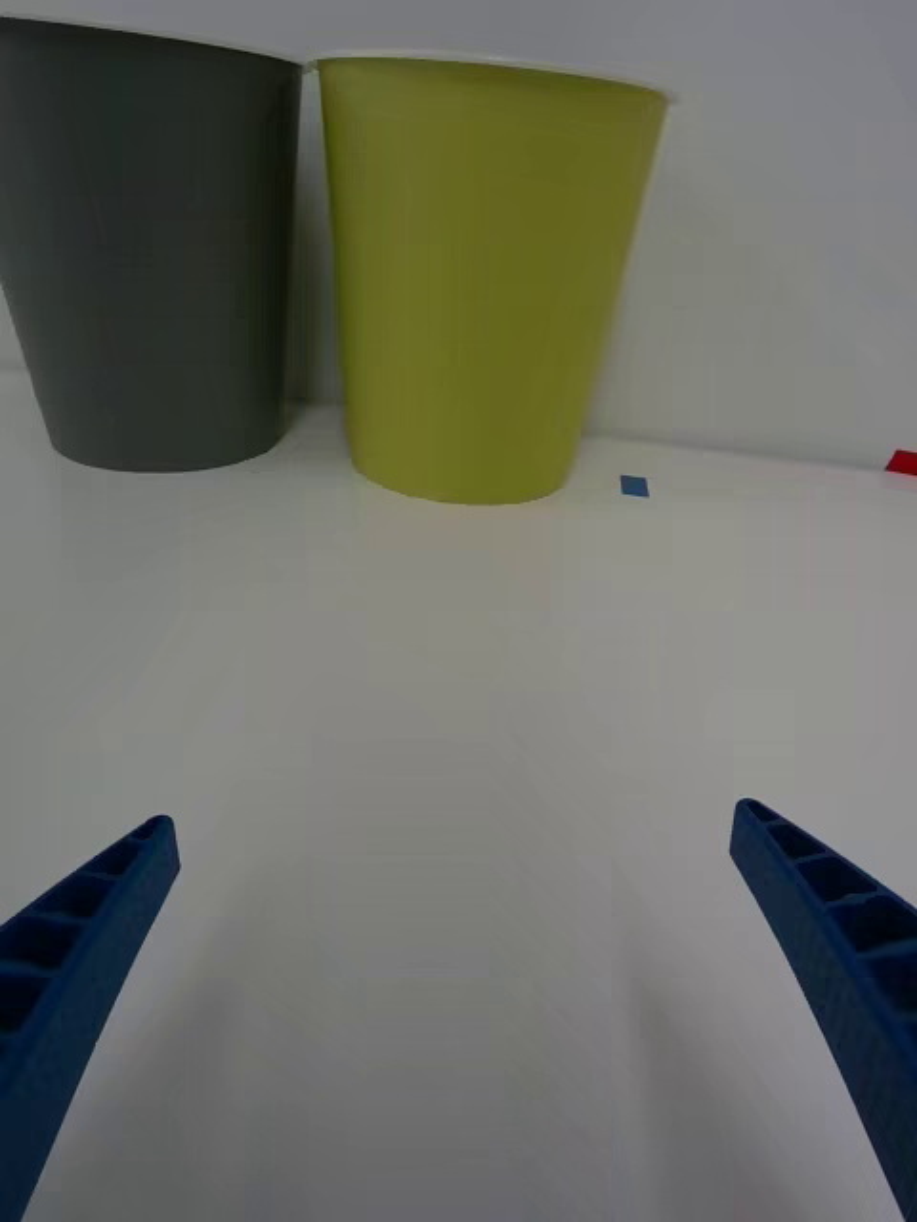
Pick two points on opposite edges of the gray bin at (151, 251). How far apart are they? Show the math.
Actual span ≈ 22.8 cm
Opposite edges: (130, 469), (152, 36)
Span in the image = √((152 − 130)² + (469 − 36)²) = 434 px
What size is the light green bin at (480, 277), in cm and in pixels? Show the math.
Actual span ≈ 22.7 cm
Opposite edges: (458, 503), (494, 65)
Span in the image = √((494 − 458)² + (503 − 65)²) = 439 px
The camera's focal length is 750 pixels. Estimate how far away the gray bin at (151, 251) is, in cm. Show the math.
Distance = focal length × actual span / span in the image = 750 × 22.8 / 434 = 39.4 cm
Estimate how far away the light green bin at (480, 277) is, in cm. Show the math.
Distance = focal length × actual span / span in the image = 750 × 22.7 / 439 = 38.8 cm
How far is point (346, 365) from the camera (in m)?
0.482
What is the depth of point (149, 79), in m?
0.355
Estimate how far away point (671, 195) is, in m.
0.527
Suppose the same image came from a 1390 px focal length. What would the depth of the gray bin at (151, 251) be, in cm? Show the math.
Distance = focal length × actual span / span in the image = 1390 × 22.8 / 434 = 73.0 cm
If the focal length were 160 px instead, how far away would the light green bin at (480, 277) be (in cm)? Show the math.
Distance = focal length × actual span / span in the image = 160 × 22.7 / 439 = 8.3 cm
